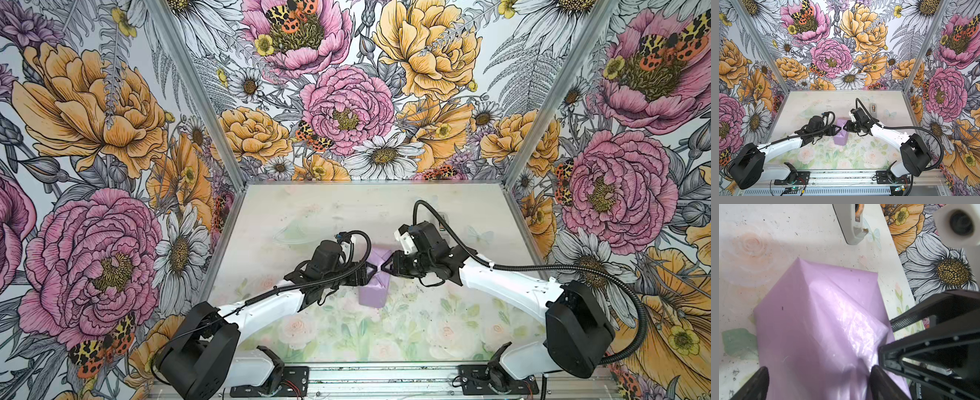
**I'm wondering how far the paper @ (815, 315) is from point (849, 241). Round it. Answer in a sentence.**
The distance of point (849, 241) from the paper @ (815, 315) is about 0.31 m.

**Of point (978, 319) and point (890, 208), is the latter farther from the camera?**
Yes.

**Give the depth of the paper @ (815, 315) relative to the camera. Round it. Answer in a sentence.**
The camera depth at the paper @ (815, 315) is 0.08 m.

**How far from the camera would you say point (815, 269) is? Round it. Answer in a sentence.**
The camera depth at point (815, 269) is 0.09 m.

